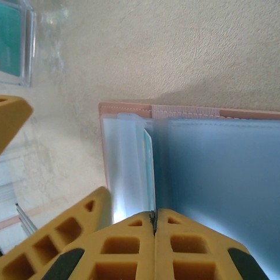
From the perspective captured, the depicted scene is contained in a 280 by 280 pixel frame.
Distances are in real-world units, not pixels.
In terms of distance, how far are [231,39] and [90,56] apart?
0.372 feet

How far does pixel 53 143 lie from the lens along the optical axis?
28.8 centimetres

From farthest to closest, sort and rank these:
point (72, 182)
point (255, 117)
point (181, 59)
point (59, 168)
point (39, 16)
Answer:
point (59, 168), point (72, 182), point (39, 16), point (181, 59), point (255, 117)

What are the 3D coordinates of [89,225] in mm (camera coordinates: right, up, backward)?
(-24, -40, -109)

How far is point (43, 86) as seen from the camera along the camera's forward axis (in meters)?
0.266

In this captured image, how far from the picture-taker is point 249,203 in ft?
0.298

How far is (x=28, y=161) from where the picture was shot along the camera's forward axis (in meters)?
0.433

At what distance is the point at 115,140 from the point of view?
6.11 inches

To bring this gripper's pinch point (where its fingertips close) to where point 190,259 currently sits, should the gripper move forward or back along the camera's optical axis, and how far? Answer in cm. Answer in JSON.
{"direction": "back", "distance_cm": 3.6}

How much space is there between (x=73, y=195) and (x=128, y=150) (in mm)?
162

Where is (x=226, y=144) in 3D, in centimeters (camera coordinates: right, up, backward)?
(3.6, -0.2, -9.3)

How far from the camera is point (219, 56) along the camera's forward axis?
0.090m

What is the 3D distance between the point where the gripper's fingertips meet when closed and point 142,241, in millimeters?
27

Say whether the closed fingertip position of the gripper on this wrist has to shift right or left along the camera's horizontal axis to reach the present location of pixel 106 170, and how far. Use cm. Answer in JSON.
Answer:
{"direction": "left", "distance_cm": 3.3}

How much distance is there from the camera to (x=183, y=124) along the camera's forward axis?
0.359 ft

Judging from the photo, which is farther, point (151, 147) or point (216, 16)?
point (151, 147)

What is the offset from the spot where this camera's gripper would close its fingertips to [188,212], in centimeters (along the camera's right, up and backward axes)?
(1.9, -0.5, -2.5)

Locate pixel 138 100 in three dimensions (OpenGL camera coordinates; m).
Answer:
(-0.001, 0.024, -0.137)

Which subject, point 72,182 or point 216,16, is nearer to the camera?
point 216,16

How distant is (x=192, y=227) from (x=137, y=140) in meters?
0.070

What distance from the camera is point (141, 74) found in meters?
0.129

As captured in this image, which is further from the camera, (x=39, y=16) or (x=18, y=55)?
(x=18, y=55)

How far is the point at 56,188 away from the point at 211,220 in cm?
26.5

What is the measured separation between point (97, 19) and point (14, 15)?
146 millimetres

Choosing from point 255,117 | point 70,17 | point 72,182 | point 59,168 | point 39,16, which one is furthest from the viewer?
point 59,168

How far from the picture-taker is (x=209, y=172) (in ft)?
0.337

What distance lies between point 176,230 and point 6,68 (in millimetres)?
305
